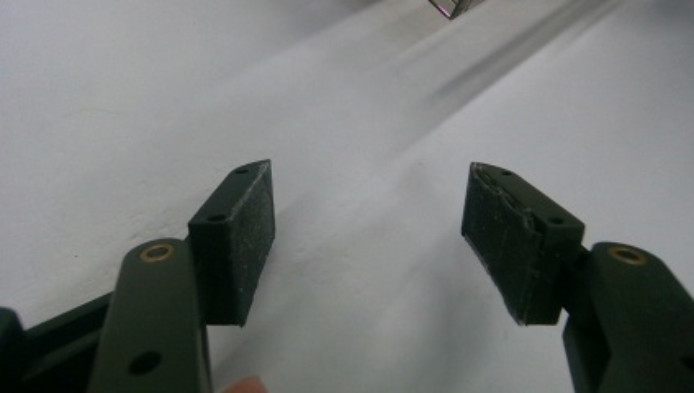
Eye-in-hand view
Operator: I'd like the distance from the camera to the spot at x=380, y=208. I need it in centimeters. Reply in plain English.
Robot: The spot at x=380, y=208 has a depth from the camera of 12.3 cm.
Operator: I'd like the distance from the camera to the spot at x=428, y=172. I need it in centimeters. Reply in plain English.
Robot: The spot at x=428, y=172 has a depth from the camera of 13.2 cm.
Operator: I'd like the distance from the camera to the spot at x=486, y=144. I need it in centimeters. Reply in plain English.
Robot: The spot at x=486, y=144 has a depth from the camera of 14.1 cm.
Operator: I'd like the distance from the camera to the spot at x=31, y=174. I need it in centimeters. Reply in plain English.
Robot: The spot at x=31, y=174 has a depth from the camera of 11.4 cm.
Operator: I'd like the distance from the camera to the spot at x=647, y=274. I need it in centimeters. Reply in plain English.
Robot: The spot at x=647, y=274 has a depth from the camera of 5.9 cm.
